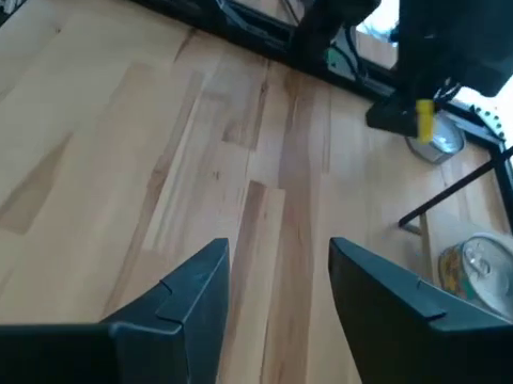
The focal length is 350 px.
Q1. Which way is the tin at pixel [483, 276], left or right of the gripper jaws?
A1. right

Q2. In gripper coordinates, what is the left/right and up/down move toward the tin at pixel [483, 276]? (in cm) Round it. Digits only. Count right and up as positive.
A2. [22, -14]

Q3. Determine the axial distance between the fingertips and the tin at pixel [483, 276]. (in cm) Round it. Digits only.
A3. 19

